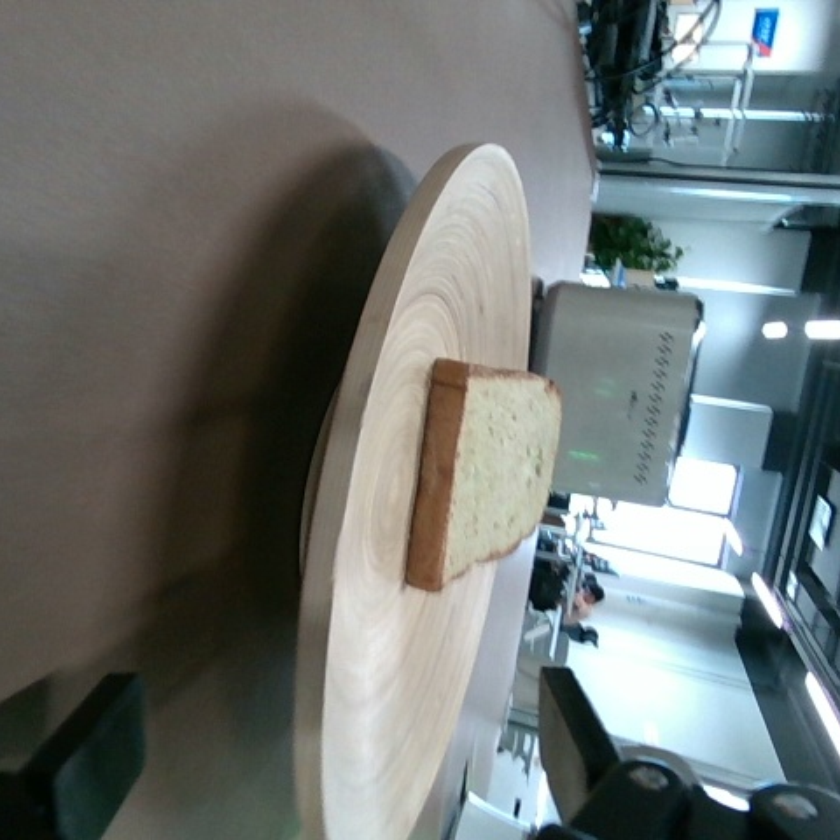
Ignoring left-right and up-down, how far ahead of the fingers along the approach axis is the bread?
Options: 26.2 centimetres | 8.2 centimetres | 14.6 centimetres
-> 14.6 centimetres
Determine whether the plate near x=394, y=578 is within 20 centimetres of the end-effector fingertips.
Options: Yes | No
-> Yes
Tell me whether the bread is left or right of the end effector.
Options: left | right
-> right
